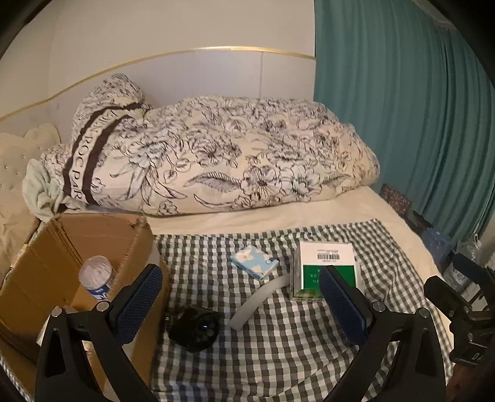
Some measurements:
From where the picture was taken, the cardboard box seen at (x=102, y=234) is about 24.7 centimeters away.
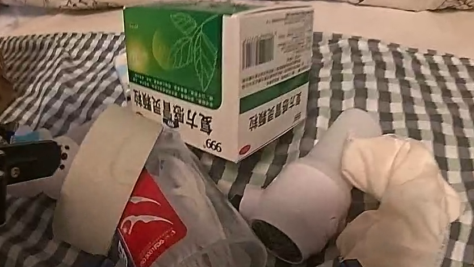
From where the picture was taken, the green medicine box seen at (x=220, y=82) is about 16.8 centimeters away.
